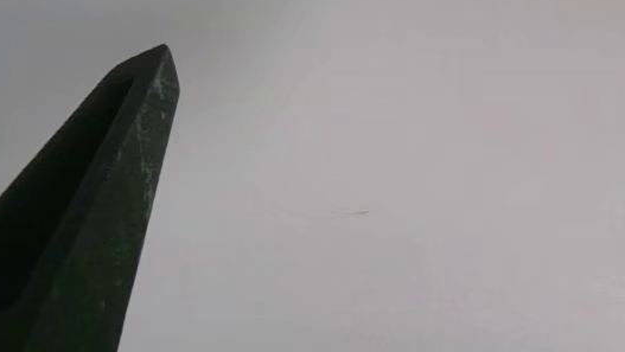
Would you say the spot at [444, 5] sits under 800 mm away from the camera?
yes
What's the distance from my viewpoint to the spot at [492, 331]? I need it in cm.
approx. 32 cm
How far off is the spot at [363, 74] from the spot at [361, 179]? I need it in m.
approx. 0.04 m
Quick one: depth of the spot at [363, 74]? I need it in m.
approx. 0.32 m
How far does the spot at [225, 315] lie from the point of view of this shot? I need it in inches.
approx. 13 in
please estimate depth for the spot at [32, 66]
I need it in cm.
approx. 33 cm
